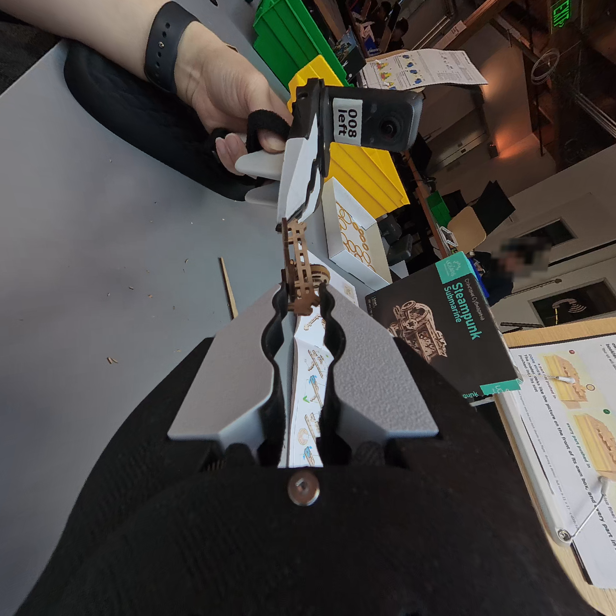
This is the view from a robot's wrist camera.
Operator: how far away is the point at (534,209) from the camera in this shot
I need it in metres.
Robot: It's roughly 4.212 m from the lens.
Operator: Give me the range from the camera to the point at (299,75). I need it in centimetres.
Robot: I'd estimate 51.0 cm.
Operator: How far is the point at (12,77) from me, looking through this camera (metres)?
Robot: It's about 0.834 m away.
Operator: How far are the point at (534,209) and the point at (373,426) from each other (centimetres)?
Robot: roughly 578.1 cm
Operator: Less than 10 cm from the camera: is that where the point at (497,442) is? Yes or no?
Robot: Yes
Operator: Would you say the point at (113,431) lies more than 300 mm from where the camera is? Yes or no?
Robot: No
